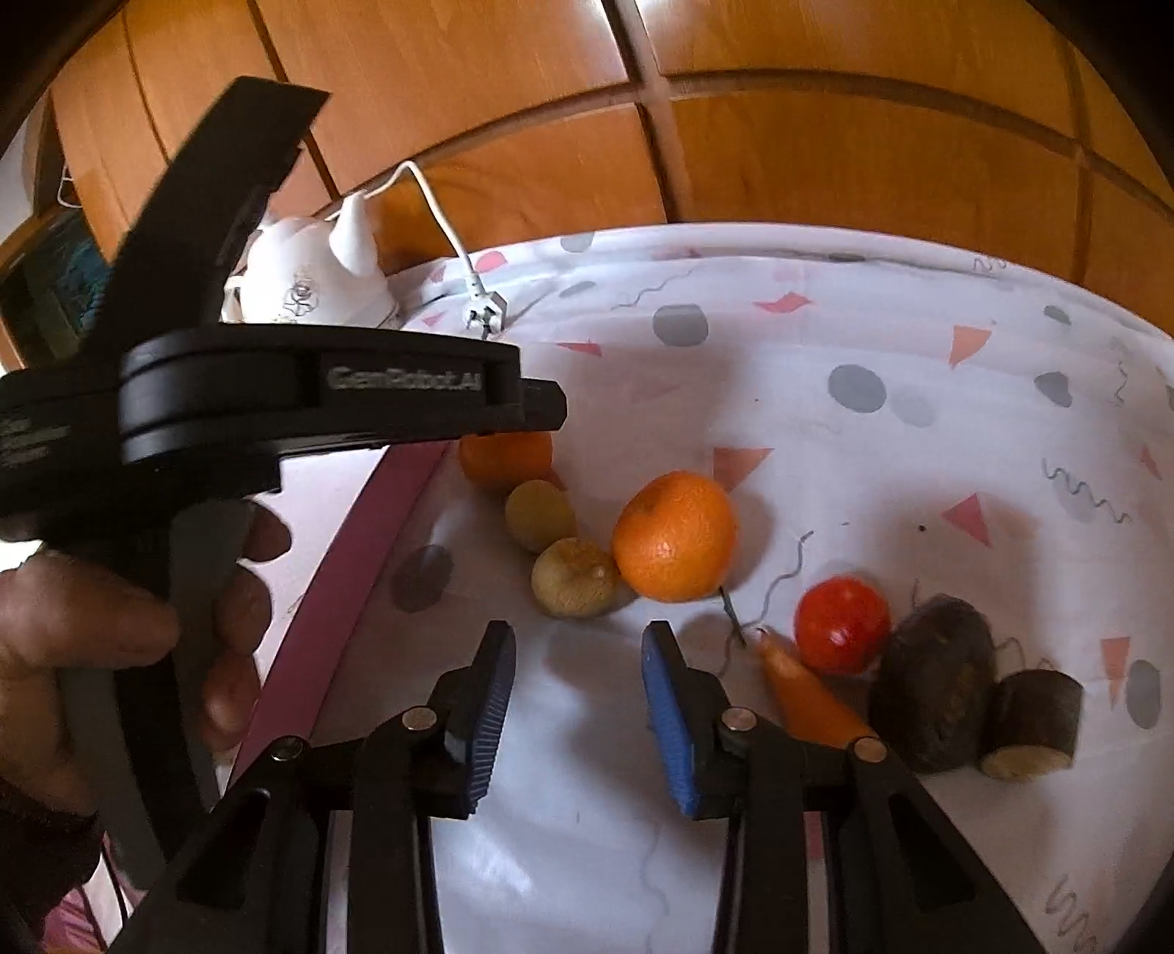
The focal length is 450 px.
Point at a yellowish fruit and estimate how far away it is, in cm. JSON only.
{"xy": [573, 577], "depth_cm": 13.4}
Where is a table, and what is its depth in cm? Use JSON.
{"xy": [844, 456], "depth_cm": 16.1}
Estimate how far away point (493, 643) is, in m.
0.11
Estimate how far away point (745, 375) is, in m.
0.21
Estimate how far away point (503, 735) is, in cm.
12.3
